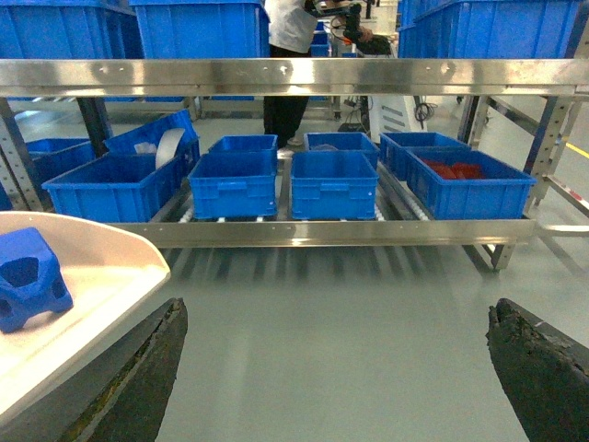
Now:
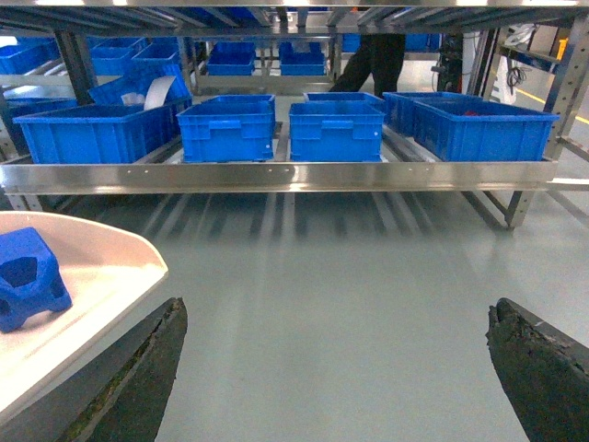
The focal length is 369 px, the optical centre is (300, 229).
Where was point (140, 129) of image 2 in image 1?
[154, 188]
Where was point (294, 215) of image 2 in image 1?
[296, 257]
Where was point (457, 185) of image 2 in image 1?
[445, 239]
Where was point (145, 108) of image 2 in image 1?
[157, 161]
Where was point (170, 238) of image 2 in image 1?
[179, 281]
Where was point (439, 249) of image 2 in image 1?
[430, 292]
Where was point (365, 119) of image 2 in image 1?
[360, 182]
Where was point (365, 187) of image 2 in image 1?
[362, 242]
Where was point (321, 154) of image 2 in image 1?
[320, 210]
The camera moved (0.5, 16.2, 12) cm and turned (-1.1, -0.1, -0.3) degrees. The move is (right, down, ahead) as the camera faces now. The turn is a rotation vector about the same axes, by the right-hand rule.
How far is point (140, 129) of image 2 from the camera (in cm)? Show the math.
In image 1: (154, 188)
Lens distortion: small
Without the rotation = (154, 188) rotated by (1.1, 0.1, 0.3) degrees = (155, 180)
Shift in y = 180 - 129 = 51 px
Pixels from centre = 180 - 229 = -49 px
Depth = (focal length * move down - pixels from centre * move ahead) / shift = (369 * 16.2 - (-49) * 12) / 51 = (5977.8 - (-588)) / 51 = 6565.8 / 51 = 128.7 cm
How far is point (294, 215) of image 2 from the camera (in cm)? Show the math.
In image 1: (296, 257)
Lens distortion: small
Without the rotation = (296, 257) rotated by (1.1, 0.1, 0.3) degrees = (297, 250)
Shift in y = 250 - 215 = 35 px
Pixels from centre = 250 - 229 = 21 px
Depth = (focal length * move down - pixels from centre * move ahead) / shift = (369 * 16.2 - 21 * 12) / 35 = (5977.8 - 252) / 35 = 5725.8 / 35 = 163.6 cm
